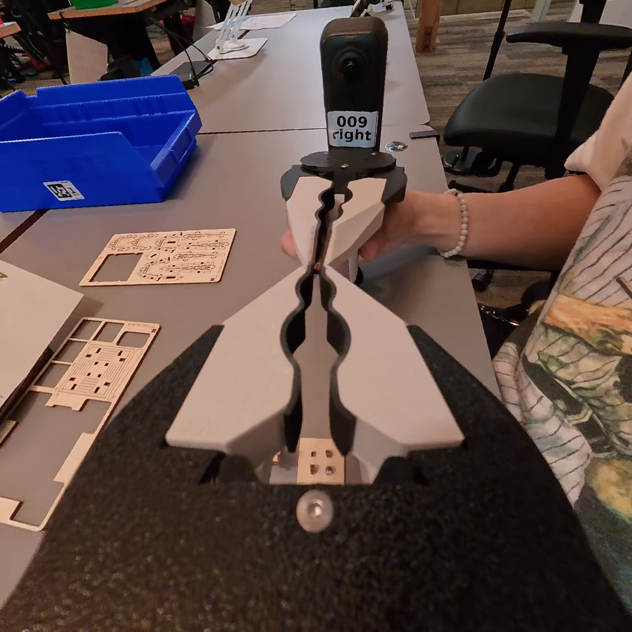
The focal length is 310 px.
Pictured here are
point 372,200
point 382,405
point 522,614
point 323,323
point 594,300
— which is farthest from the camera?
point 323,323

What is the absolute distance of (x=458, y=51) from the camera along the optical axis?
9.932ft

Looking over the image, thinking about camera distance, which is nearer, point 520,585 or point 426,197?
point 520,585

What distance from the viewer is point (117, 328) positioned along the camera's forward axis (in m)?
0.312

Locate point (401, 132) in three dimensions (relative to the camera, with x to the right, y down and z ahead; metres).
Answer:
(0.148, -0.316, 0.508)

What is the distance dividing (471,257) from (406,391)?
1.000 ft

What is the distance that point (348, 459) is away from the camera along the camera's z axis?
8.71 inches

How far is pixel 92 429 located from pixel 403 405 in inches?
10.90

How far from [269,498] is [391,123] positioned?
0.629 metres

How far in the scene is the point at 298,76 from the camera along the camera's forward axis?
2.399 feet

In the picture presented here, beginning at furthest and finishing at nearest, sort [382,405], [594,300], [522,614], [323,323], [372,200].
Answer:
[323,323]
[594,300]
[372,200]
[382,405]
[522,614]

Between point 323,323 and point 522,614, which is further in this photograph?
point 323,323

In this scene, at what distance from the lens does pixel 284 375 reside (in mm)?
80

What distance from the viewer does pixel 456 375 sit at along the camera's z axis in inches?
3.15

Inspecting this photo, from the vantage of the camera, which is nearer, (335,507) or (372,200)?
(335,507)

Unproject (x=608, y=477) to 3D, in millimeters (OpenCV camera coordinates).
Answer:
(183, 100, 194)

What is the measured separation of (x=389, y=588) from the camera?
4.4cm

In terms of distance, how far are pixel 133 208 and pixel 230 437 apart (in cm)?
48.4

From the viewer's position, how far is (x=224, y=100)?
681 mm

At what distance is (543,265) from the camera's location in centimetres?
32.8

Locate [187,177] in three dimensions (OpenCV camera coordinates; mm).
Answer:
(-203, -223, 481)

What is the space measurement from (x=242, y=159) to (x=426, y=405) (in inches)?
21.03

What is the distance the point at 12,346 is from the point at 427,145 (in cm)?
56.9
